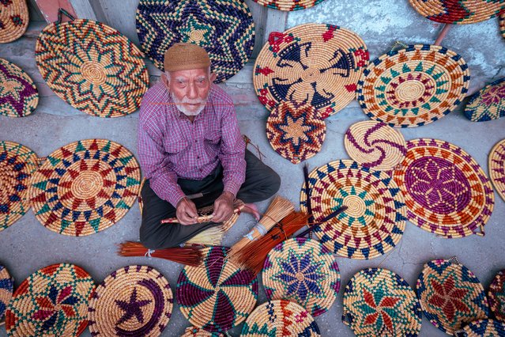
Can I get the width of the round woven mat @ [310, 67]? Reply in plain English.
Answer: Probably around 0.55m.
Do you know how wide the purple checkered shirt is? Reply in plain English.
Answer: Around 0.48m across.
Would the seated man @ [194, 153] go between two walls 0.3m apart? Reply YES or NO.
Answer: NO
